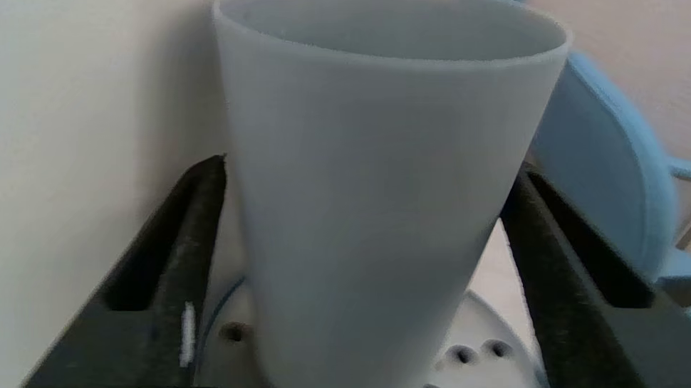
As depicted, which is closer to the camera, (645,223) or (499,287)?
(499,287)

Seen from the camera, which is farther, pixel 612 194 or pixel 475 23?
pixel 612 194

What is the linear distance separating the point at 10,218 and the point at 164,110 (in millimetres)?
43

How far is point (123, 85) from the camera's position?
0.100m

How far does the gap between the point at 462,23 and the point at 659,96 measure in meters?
1.218

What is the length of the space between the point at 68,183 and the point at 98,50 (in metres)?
0.033

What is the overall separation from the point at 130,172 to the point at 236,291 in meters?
0.079

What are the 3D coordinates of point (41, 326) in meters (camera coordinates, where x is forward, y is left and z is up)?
(0.122, 0.084, -0.037)

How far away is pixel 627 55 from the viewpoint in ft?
3.530

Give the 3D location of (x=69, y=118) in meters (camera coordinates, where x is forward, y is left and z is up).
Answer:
(0.097, 0.060, 0.016)

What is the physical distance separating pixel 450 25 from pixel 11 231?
12.2 cm

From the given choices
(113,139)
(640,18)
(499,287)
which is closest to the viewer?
(113,139)

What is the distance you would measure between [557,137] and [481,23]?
76.5 cm

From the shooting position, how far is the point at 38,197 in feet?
0.336

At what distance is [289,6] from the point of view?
0.121 m

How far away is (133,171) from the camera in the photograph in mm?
112

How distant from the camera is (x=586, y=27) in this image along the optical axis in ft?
3.479

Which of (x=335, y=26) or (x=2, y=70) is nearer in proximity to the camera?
(x=2, y=70)

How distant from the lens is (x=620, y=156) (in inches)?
23.96

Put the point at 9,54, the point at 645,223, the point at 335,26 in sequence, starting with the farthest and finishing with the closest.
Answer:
the point at 645,223
the point at 335,26
the point at 9,54

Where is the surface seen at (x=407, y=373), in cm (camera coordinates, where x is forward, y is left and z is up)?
(13.7, -1.8, -5.3)

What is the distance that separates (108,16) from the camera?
9.0 centimetres

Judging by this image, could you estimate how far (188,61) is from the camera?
0.114 metres
